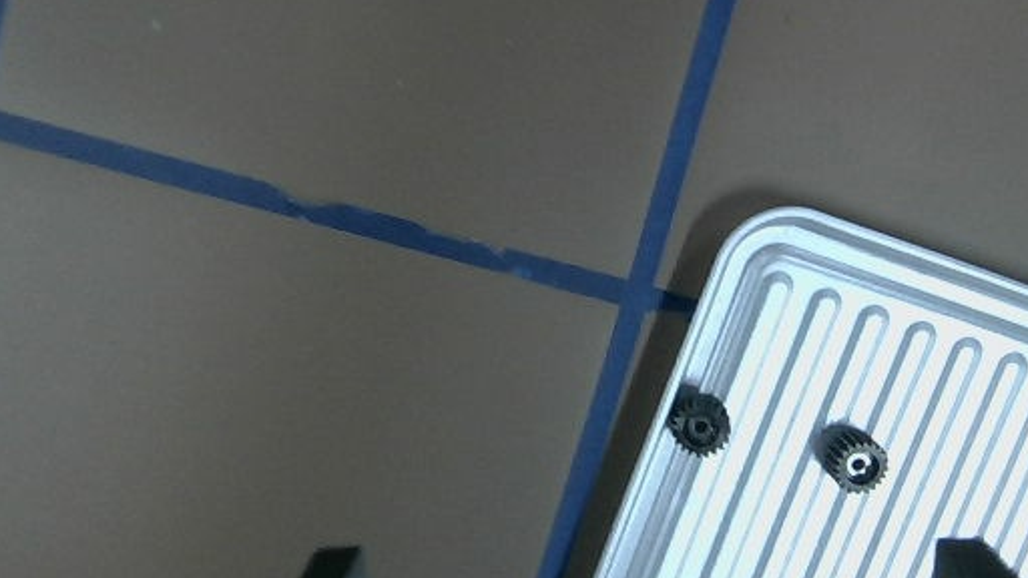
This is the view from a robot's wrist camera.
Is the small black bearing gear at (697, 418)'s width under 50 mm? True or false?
true
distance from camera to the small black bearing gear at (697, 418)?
345 mm
